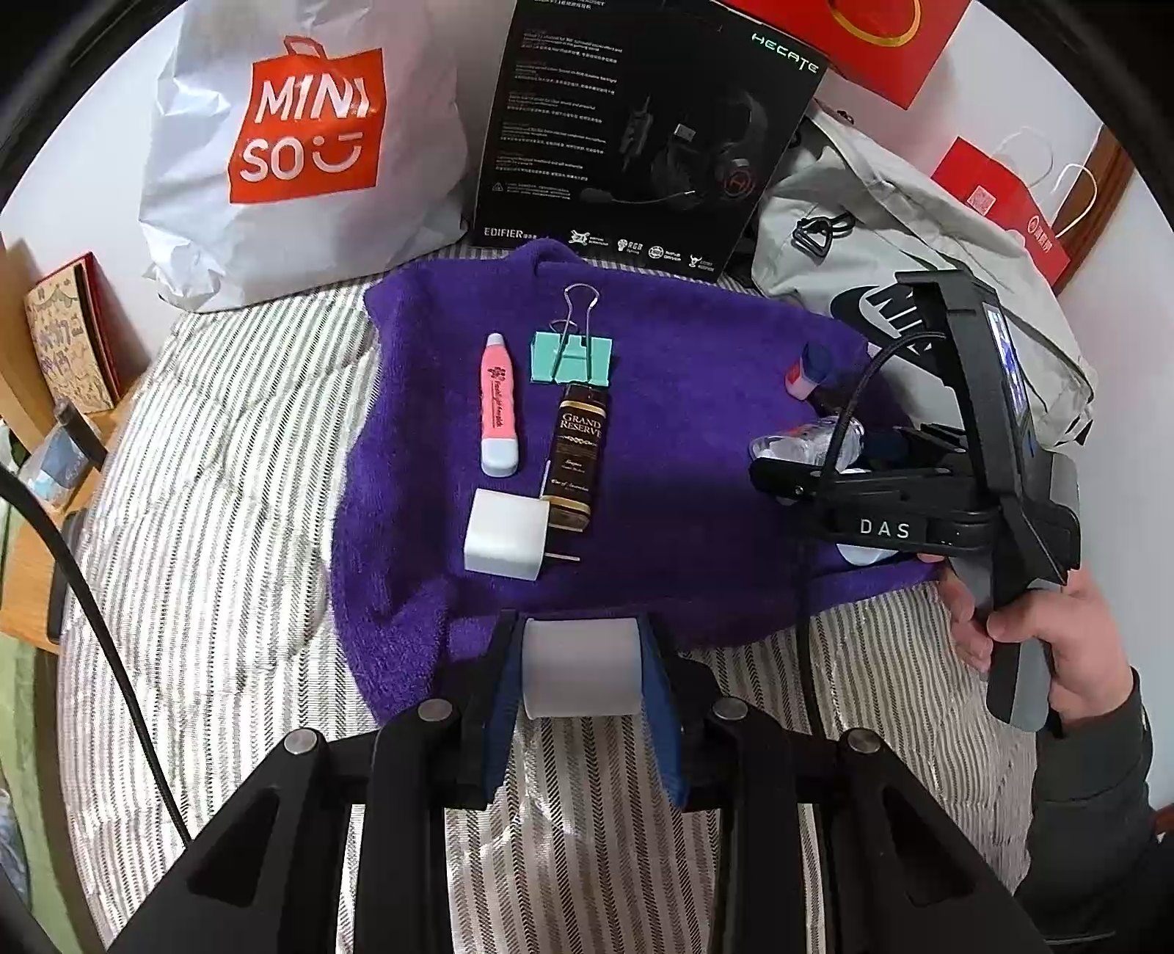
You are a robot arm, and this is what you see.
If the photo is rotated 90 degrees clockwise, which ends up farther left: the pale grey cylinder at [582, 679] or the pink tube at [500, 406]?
the pale grey cylinder
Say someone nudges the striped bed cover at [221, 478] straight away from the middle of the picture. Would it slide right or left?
left
